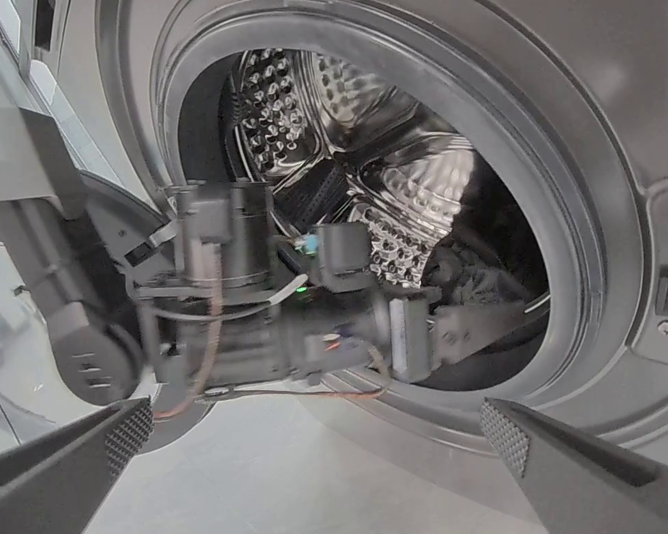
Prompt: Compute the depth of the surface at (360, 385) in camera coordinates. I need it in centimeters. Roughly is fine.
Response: 37 cm

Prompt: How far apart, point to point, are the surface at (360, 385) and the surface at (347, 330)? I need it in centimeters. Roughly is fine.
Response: 19 cm

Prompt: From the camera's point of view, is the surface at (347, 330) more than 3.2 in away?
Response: Yes

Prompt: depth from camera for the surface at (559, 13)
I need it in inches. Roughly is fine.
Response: 3 in

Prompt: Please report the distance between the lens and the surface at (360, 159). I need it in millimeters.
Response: 556 mm

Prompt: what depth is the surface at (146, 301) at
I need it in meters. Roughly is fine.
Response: 0.18 m

